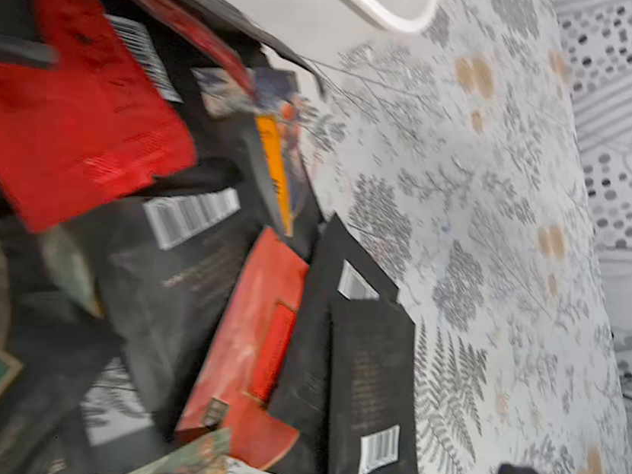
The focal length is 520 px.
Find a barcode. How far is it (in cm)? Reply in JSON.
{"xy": [186, 214], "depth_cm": 18.2}
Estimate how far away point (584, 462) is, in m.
0.467
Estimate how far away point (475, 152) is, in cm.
42.2
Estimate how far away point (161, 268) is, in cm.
17.6
